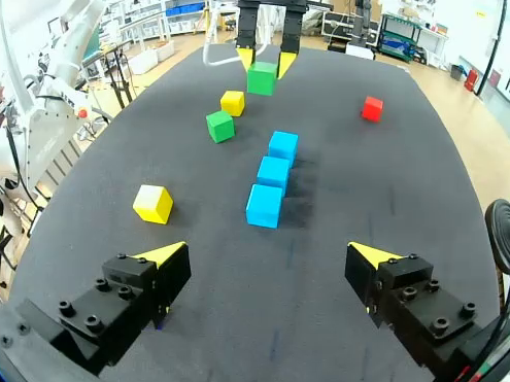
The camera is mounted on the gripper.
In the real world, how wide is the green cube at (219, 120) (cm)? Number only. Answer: 3.5
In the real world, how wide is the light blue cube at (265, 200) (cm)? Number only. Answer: 2.9
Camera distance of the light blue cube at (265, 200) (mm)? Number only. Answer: 201
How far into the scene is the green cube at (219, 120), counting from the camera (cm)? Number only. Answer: 28.2
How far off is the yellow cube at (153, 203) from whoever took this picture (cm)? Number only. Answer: 19.1
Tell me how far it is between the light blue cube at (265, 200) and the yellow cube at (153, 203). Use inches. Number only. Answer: 4.4
